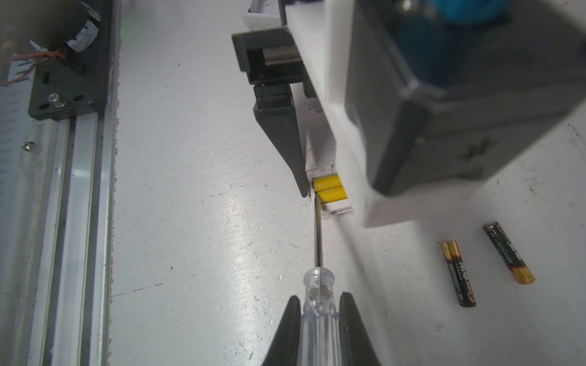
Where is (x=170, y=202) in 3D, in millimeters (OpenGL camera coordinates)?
(-128, -9, -184)

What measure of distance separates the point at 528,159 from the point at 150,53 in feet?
1.318

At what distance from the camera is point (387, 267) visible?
0.159m

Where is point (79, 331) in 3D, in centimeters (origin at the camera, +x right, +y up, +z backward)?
(-18.2, -10.0, -15.9)

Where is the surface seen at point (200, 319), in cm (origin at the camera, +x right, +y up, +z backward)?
(-8.7, -9.1, -15.6)

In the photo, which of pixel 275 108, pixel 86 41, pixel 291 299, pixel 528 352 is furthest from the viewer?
pixel 86 41

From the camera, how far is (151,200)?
185 mm

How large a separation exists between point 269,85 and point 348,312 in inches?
4.42

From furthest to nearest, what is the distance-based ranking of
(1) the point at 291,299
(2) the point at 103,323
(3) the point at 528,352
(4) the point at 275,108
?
1. (2) the point at 103,323
2. (3) the point at 528,352
3. (4) the point at 275,108
4. (1) the point at 291,299

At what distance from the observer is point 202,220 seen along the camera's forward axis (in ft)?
0.582

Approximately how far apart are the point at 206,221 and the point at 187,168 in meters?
0.054

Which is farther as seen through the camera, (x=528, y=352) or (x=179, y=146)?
(x=179, y=146)

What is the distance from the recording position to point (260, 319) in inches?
6.05

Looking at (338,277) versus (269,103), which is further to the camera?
(338,277)

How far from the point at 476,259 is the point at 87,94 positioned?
387 mm

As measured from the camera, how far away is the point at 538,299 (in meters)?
0.147

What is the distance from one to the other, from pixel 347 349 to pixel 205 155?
19.1 centimetres

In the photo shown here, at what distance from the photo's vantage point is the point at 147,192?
0.188 metres

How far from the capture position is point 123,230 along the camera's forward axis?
0.588ft

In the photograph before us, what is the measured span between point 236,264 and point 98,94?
228mm

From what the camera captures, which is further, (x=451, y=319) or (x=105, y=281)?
(x=105, y=281)

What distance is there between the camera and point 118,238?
0.582 ft

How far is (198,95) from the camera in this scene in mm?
217
